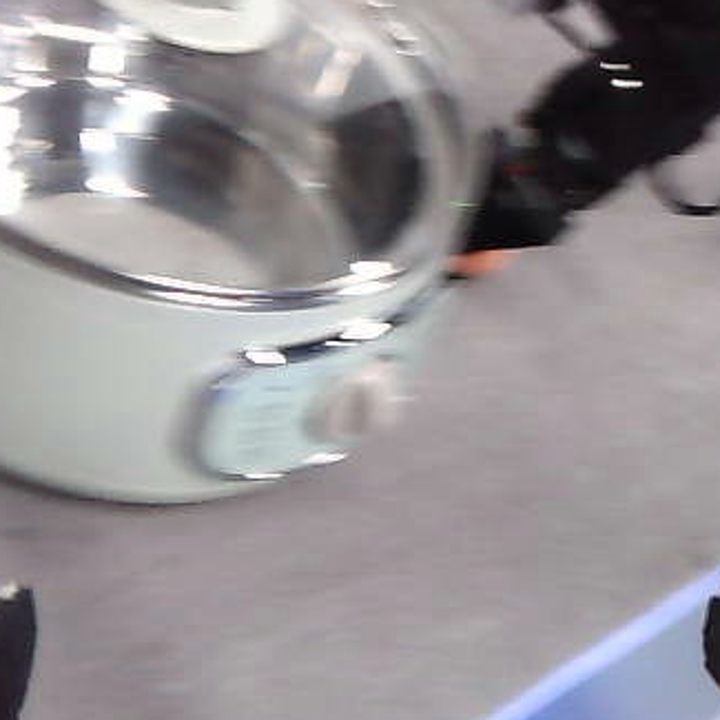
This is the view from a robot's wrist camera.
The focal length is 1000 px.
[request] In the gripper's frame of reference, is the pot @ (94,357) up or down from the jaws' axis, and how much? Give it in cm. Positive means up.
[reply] -2.2
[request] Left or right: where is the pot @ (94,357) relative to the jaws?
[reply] left
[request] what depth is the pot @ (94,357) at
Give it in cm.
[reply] 31.5
